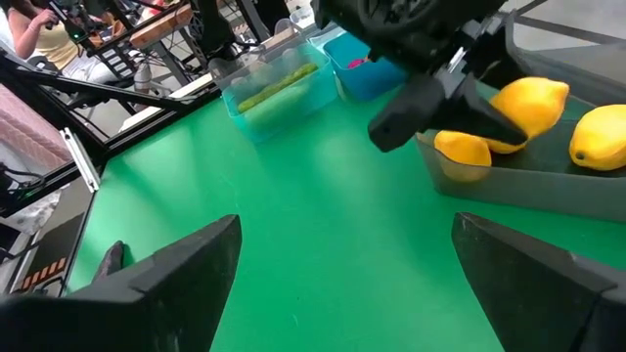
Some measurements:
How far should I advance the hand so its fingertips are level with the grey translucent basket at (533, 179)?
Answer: Around 153 mm to go.
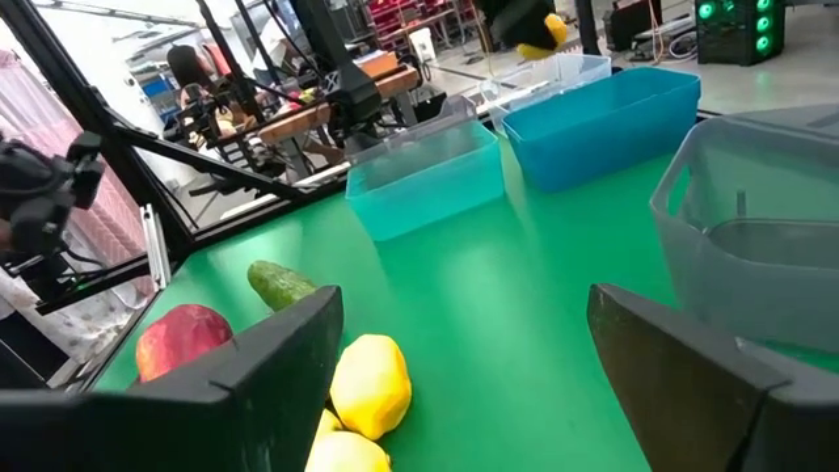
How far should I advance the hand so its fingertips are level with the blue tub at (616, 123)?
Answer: Around 381 mm to go.
